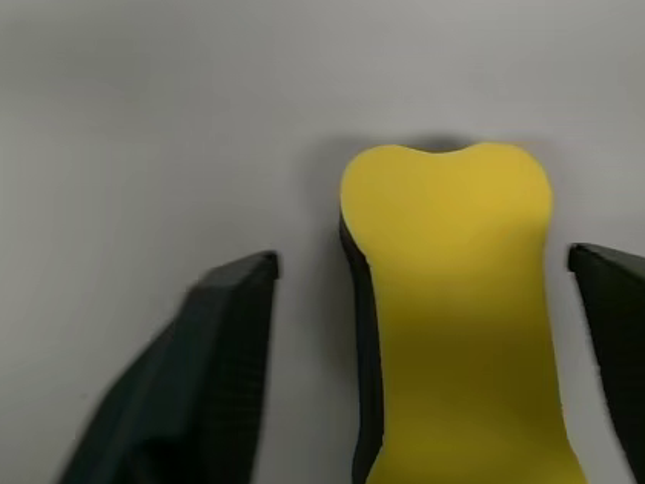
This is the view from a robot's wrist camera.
Can you tell how far the spot at pixel <223, 334> is from the camera?
[A] 4 inches
[B] 3 inches
-> [B] 3 inches
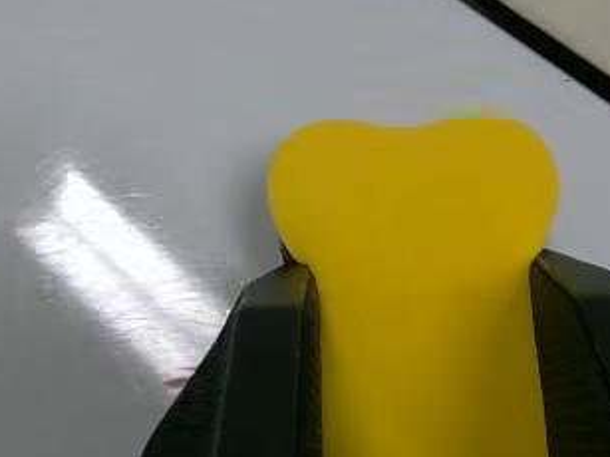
Can you tell how far the spot at pixel <499, 257> is from the camera?
[A] 4 inches
[B] 7 inches
-> [A] 4 inches
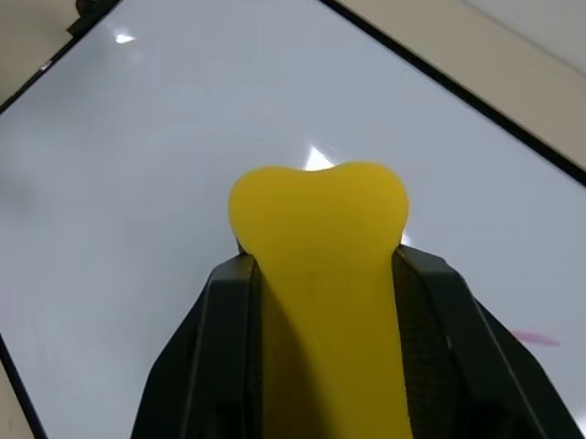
Can you tell how far the spot at pixel <327, 326> is from the camera?
[A] 2 inches
[B] 4 inches
-> [B] 4 inches
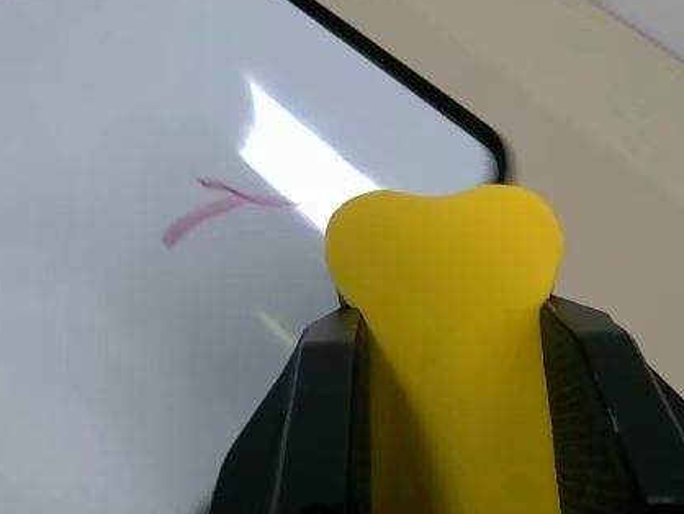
Can you tell how far the spot at pixel <598, 315> is from the camera?
[A] 2 inches
[B] 3 inches
[C] 1 inch
[D] 6 inches
-> [B] 3 inches
